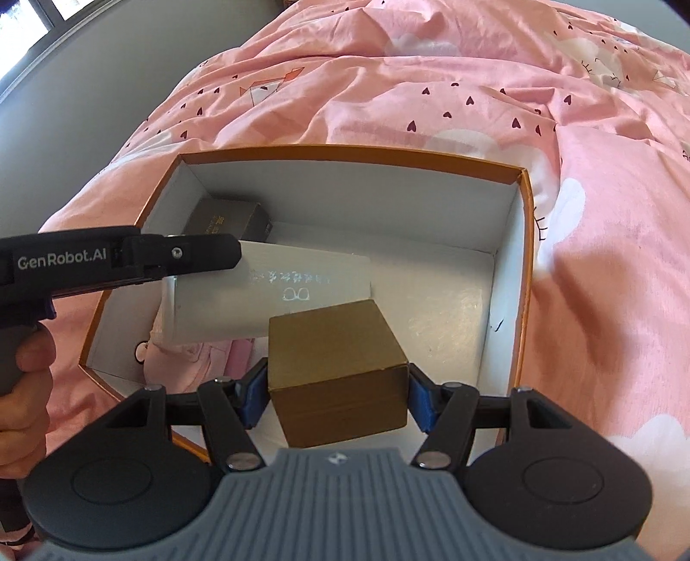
the pink bedspread seen at 475,86 range from camera (centimeters)	31.3
the point at 388,401 depth value (centimeters)	12.2
further back: the long white box seen at 276,302 or the brown cardboard box seen at 337,367	long white box
spatial distance the open orange box seen at 524,242 to the point at 267,297 (centimeters)	15.2
estimated depth of the open orange box seen at 524,242 (centimeters)	17.0
the point at 357,250-the point at 100,96 closer to camera	point at 357,250
direct distance the brown cardboard box seen at 337,367–the pink bedspread seen at 475,86 (centimeters)	37.6
real distance the point at 497,112 to the long white box seen at 276,302 (centimeters)	31.6
